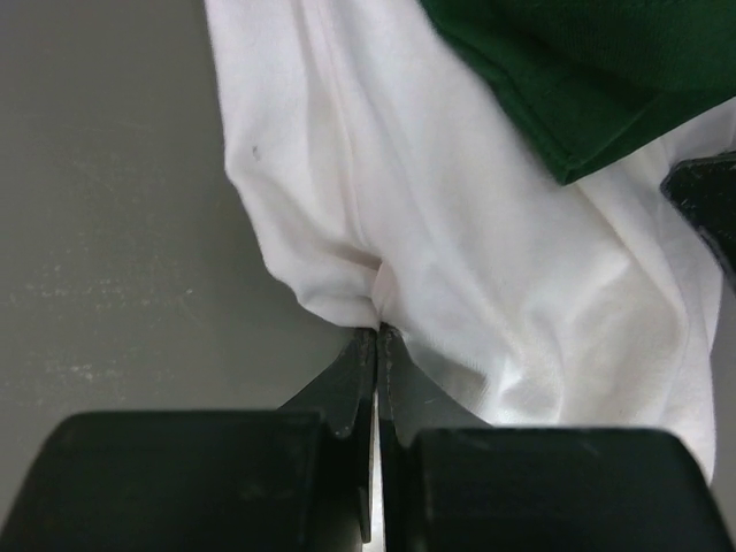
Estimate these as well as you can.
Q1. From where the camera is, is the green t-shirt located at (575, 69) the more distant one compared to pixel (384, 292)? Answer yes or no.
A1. no

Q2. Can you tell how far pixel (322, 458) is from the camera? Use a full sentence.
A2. The depth of pixel (322, 458) is 3.9 cm.

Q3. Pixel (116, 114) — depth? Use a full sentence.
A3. Pixel (116, 114) is at a depth of 12.1 cm.

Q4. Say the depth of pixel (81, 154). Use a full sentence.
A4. Relative to the camera, pixel (81, 154) sits at a depth of 12.2 cm.

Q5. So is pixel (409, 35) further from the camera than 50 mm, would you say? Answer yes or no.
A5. yes

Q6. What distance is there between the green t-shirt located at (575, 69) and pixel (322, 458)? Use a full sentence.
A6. Measured in 3D, the distance from the green t-shirt located at (575, 69) to pixel (322, 458) is 11.4 cm.

